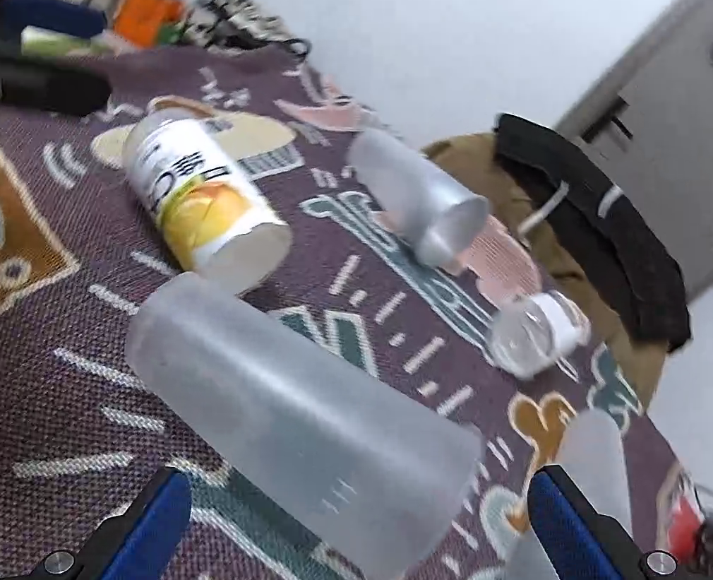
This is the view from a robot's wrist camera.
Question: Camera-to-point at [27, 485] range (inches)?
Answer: 5.1 in.

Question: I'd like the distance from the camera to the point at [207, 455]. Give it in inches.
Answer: 7.4 in.

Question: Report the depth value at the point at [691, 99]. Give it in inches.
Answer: 44.7 in.

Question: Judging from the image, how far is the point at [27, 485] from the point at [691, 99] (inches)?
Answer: 74.0 in.

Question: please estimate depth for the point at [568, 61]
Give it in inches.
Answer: 52.5 in.

